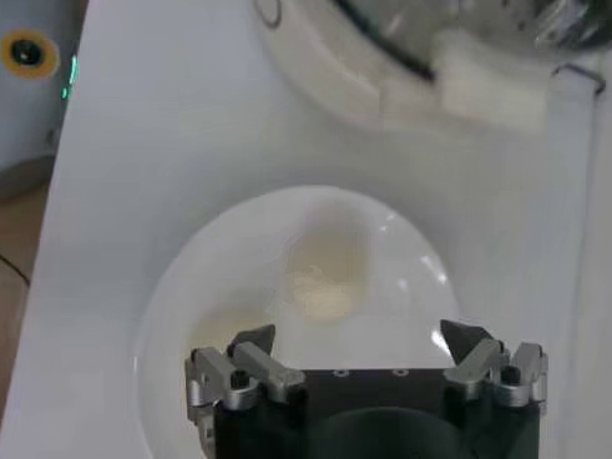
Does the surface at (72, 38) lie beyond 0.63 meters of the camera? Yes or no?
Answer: yes
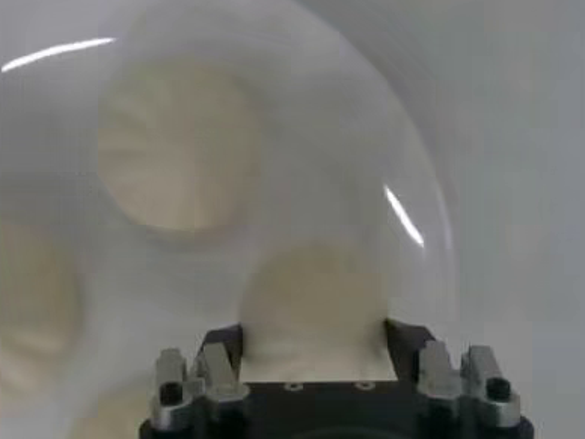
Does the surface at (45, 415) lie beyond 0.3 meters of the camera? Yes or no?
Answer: no
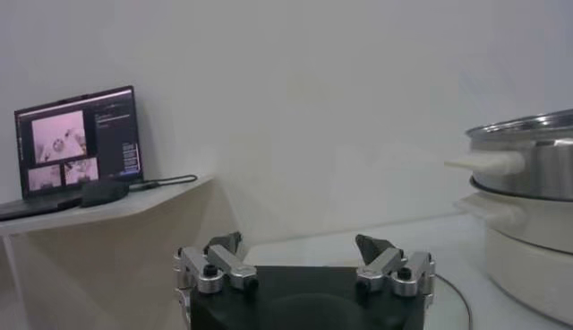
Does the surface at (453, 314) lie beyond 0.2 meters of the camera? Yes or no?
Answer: yes
